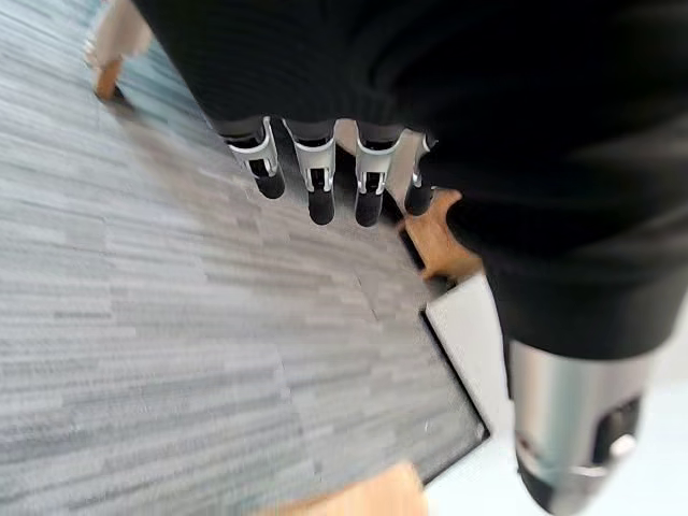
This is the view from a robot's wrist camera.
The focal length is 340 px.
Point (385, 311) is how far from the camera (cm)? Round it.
135 cm
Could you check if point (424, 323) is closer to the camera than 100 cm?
no
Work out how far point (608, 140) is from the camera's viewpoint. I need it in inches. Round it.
2 in
